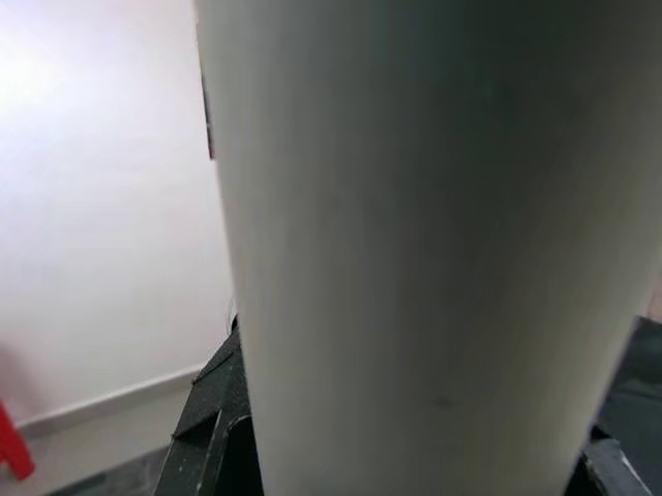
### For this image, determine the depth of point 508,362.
5.0 cm

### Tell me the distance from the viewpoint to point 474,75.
3.8 cm

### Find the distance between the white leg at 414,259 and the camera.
4.4 cm

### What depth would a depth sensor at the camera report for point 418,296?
4.5 cm

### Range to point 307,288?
4.8 cm

